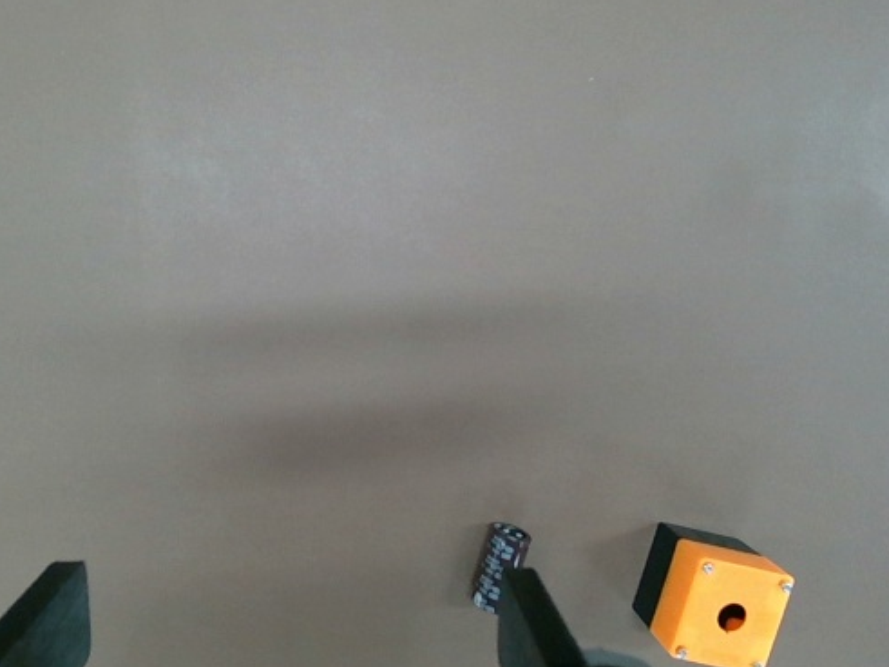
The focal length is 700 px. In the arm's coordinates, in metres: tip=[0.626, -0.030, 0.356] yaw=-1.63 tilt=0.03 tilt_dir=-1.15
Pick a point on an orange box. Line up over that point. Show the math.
Orange box: pixel (710, 597)
Where the gripper would land: (313, 362)
Gap right in the picture ≈ 0.278 m
Gap up in the picture ≈ -0.168 m
Picture right, in the arm's axes = (cos(yaw), sin(yaw)) = (cos(-1.63), sin(-1.63)) = (-0.059, -0.998)
Picture up, in the arm's axes = (-sin(yaw), cos(yaw)) = (0.998, -0.059)
Move = gap right × picture right + gap up × picture up = 0.278 × (-0.059, -0.998) + (-0.168) × (0.998, -0.059) = (-0.184, -0.268) m
New position = tip + move = (0.626, -0.030) + (-0.184, -0.268) = (0.442, -0.298) m
Distance to move = √((-0.184)² + (-0.268)²) = 0.325 m
Lined up to begin with (within 0.02 m)? 0.325 ≥ 0.02, so no
